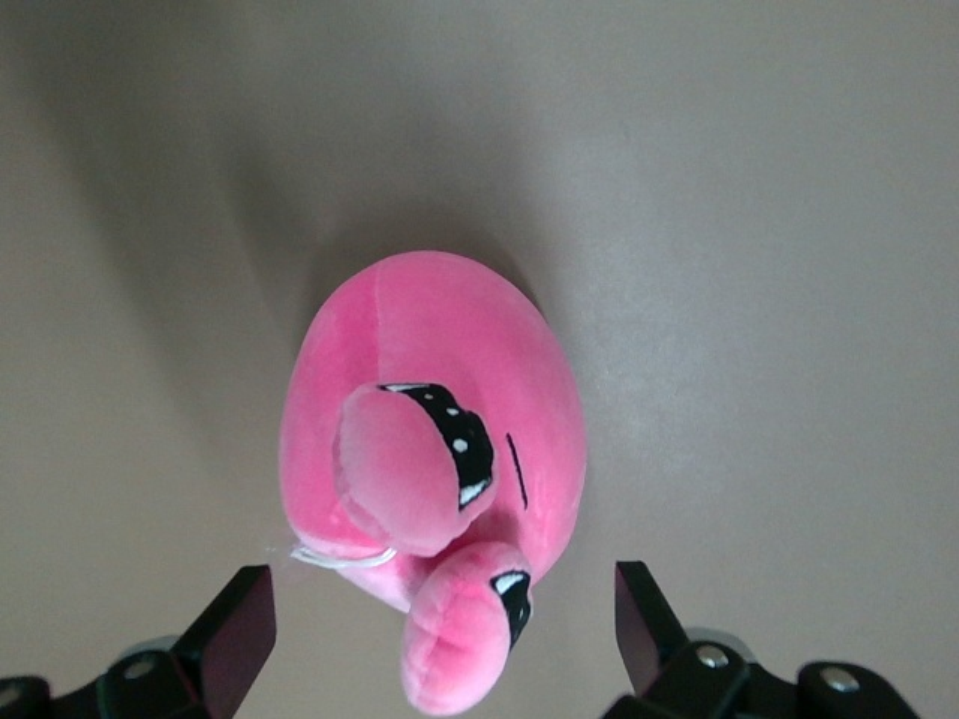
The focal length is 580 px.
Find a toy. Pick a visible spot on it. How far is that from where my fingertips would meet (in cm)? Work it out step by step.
Where the fingertips would meet: pixel (444, 572), depth ≈ 16.4 cm
Toy: pixel (436, 406), depth ≈ 19.4 cm
Ahead = object depth - fingertip depth = 19.4 - 16.4 = 3.0 cm
Right of the fingertips ≈ -0.5 cm
Down from the fingertips ≈ -4.5 cm
Distance = √(ahead² + right² + down²) = √(3.0² + (-0.5)² + (-4.5)²) = 5.4 cm
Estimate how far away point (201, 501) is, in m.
0.395
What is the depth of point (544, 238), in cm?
33.9
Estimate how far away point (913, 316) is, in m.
0.324
